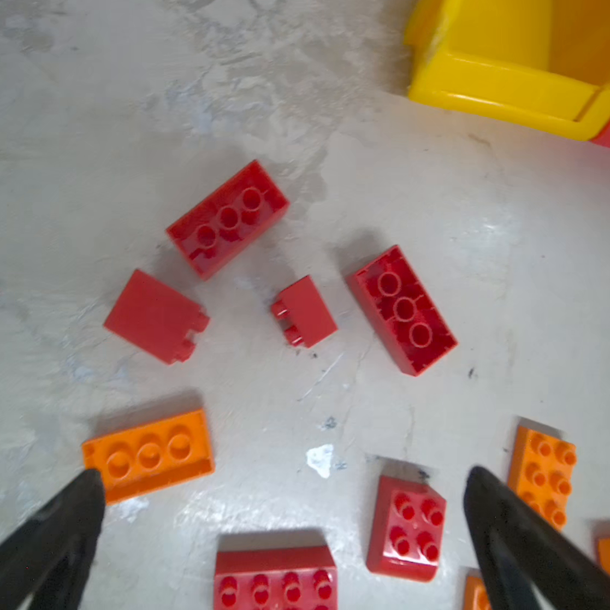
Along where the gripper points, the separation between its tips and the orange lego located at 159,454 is 7.5 cm.
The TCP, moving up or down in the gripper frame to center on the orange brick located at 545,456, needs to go 10.0 cm down.
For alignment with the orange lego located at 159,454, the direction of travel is left.
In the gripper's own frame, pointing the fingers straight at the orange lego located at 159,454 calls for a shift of 6.5 cm to the left and 8.3 cm down.
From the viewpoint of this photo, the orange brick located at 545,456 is 21.6 cm away.
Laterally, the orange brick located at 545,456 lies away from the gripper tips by 15.7 cm to the right.
